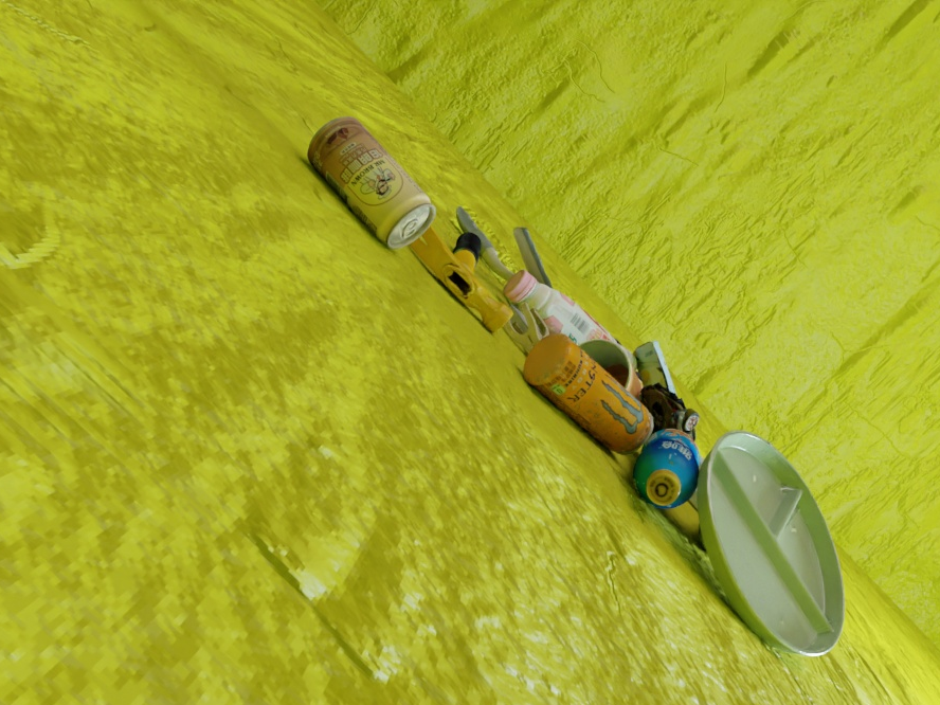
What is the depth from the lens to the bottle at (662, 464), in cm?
96.2
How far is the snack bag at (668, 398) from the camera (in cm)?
127.6
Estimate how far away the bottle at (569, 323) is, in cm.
123.2
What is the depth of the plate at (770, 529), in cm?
95.0
